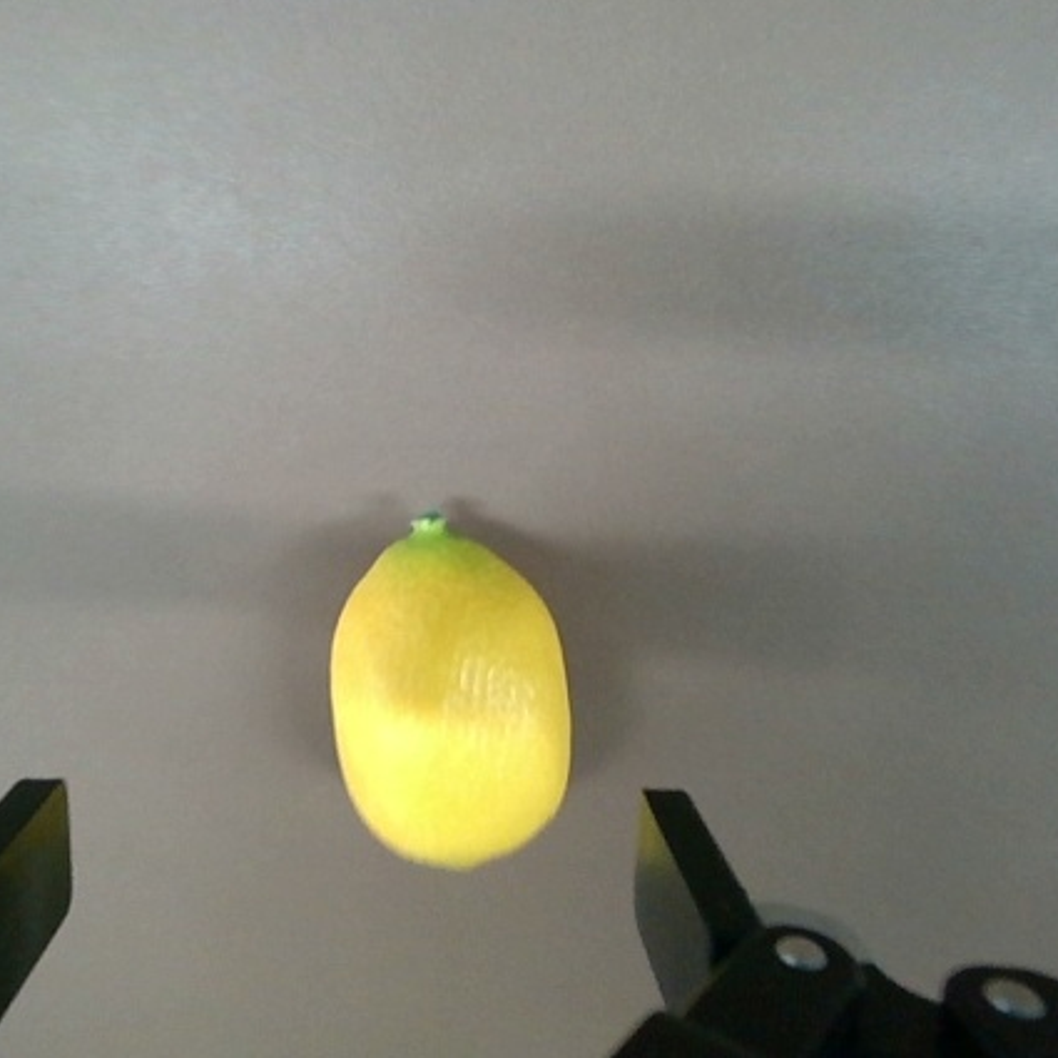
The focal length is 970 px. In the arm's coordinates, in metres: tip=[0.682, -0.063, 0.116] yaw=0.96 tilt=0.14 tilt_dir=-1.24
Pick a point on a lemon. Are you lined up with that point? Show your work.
Lemon: pixel (454, 693)
Where the gripper would land: (395, 674)
Gap right in the picture ≈ 0.014 m
Gap up in the picture ≈ -0.004 m
Picture right, in the arm's axes = (cos(yaw), sin(yaw)) = (cos(0.96), sin(0.96)) = (0.574, 0.819)
Picture up, in the arm's axes = (-sin(yaw), cos(yaw)) = (-0.819, 0.574)
Move = gap right × picture right + gap up × picture up = 0.014 × (0.574, 0.819) + (-0.004) × (-0.819, 0.574) = (0.011, 0.009) m
Goal = tip + move = (0.682, -0.063) + (0.011, 0.009) = (0.693, -0.054) m
Distance to move = √(0.011² + 0.009²) = 0.014 m
Lined up (within 0.02 m)? 0.014 < 0.02, so yes
